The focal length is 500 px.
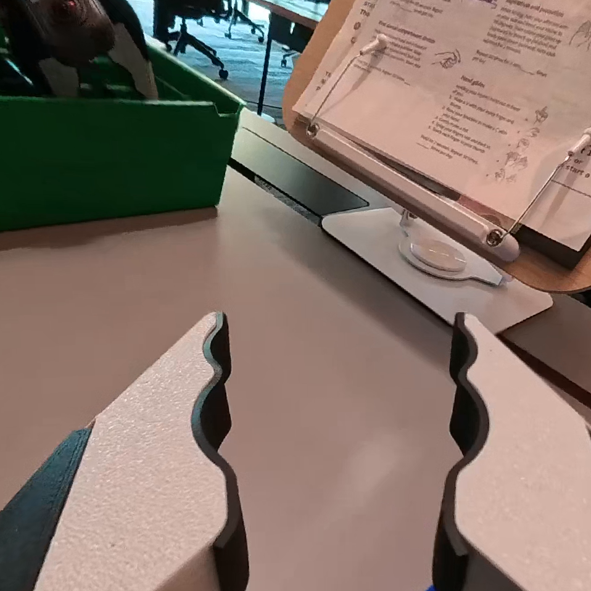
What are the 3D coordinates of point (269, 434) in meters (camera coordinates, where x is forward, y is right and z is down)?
(0.292, -0.014, 0.086)

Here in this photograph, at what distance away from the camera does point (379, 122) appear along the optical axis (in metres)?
0.422

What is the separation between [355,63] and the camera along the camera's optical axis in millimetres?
454

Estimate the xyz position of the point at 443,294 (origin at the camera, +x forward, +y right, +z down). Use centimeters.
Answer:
(47.0, 14.5, 0.3)

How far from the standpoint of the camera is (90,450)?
0.280 ft

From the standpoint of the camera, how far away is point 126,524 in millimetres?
71

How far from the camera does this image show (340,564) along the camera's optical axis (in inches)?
9.00

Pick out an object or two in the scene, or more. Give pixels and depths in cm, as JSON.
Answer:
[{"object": "green bin", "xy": [24, 164], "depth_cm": 39.5}]

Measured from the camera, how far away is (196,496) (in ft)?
0.245

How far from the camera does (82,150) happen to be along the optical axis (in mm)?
414

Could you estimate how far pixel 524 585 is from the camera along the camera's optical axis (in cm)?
5.7
